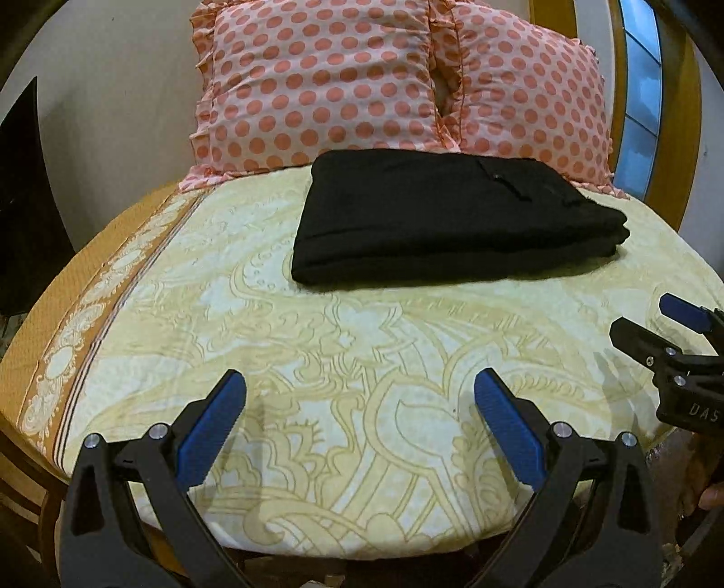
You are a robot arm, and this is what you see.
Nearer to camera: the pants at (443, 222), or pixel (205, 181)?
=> the pants at (443, 222)
